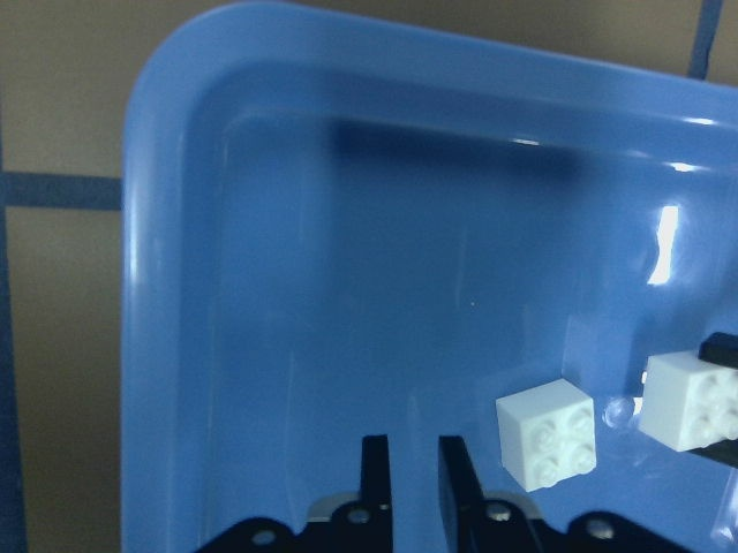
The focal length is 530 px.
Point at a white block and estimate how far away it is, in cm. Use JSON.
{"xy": [547, 421], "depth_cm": 20.0}
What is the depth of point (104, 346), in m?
0.169
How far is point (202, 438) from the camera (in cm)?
18.0
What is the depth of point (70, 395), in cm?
16.9
